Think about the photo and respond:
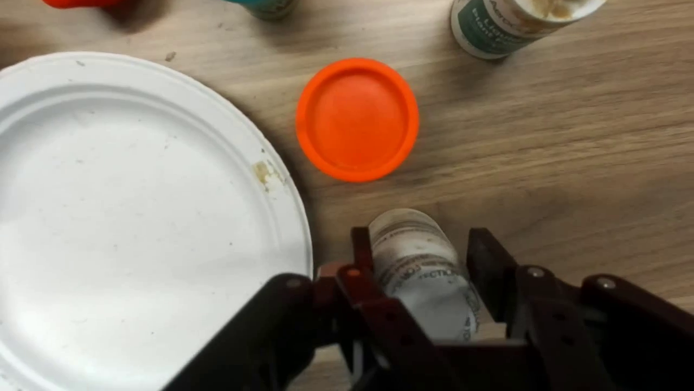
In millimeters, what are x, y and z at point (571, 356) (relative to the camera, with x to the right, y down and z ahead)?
(46, 33, 82)

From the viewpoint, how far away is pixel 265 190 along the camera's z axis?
0.207 metres

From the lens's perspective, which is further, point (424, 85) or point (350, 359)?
point (424, 85)

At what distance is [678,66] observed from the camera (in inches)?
8.24

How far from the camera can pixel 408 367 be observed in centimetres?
7.8

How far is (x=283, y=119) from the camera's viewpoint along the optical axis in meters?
0.219

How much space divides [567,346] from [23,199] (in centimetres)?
27.2

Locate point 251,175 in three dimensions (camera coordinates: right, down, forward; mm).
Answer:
(-52, -12, 210)

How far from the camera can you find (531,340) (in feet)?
0.308

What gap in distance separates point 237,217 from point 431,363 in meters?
0.170

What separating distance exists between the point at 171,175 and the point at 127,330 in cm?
10.0

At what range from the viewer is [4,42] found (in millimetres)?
216

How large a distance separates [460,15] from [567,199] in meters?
0.116

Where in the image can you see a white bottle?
[429, 293]

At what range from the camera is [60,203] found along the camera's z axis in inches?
8.99

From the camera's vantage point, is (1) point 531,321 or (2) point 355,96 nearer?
(1) point 531,321

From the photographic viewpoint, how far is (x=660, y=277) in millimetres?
229

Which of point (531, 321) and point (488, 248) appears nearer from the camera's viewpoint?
point (531, 321)
